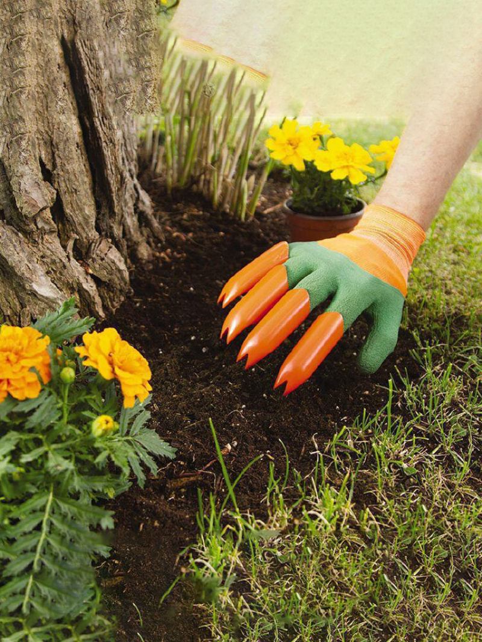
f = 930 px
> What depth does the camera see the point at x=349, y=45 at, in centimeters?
The estimated depth of the point at x=349, y=45 from the camera is 104.6cm.
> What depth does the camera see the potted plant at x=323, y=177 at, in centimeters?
The estimated depth of the potted plant at x=323, y=177 from the camera is 117.7cm.
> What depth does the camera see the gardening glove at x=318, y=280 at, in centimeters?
The estimated depth of the gardening glove at x=318, y=280 from the camera is 96.8cm.
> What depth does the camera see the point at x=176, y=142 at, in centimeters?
The estimated depth of the point at x=176, y=142 from the camera is 125.7cm.
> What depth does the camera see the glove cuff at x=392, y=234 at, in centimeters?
The estimated depth of the glove cuff at x=392, y=234 from the camera is 102.7cm.
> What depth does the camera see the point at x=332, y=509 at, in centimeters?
The estimated depth of the point at x=332, y=509 from the camera is 85.4cm.
